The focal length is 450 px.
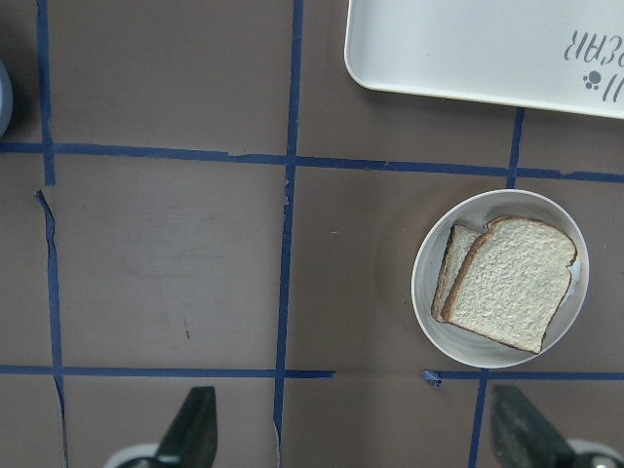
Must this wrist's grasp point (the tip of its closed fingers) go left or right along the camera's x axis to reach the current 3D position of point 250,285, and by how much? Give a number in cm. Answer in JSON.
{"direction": "left", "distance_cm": 8.2}

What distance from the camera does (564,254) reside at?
46.5cm

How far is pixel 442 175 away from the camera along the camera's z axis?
487 millimetres

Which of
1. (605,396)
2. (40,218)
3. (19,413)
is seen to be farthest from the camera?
(605,396)

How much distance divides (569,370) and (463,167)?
286 mm

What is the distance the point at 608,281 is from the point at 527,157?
0.600 feet

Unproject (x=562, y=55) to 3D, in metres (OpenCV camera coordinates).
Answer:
(0.260, -0.190, 0.473)

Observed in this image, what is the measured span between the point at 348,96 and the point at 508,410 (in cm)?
38.5

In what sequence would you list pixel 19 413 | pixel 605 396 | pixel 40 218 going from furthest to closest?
1. pixel 605 396
2. pixel 19 413
3. pixel 40 218

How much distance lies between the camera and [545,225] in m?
0.466

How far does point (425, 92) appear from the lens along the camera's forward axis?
1.508 ft

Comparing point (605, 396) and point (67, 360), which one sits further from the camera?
point (605, 396)

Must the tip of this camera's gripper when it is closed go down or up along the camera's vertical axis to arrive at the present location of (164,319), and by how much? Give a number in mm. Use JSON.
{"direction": "down", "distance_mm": 33}

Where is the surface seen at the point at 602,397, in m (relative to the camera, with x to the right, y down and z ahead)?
(0.355, 0.200, 0.556)

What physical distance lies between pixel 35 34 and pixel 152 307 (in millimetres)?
290

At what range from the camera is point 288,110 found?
462mm

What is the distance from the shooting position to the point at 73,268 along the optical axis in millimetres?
472

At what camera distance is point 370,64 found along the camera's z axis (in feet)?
1.501

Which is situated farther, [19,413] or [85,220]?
[19,413]

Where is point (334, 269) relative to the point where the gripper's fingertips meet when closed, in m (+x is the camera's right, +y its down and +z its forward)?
(0.010, -0.020, 0.336)

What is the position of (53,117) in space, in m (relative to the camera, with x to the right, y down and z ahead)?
(-0.257, -0.116, 0.444)

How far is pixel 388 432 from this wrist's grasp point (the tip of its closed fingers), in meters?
0.424

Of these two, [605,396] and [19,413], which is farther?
[605,396]

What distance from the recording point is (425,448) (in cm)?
54.7

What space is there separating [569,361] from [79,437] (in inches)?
22.74

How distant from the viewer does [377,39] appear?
45.4cm

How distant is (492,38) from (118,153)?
0.399 meters
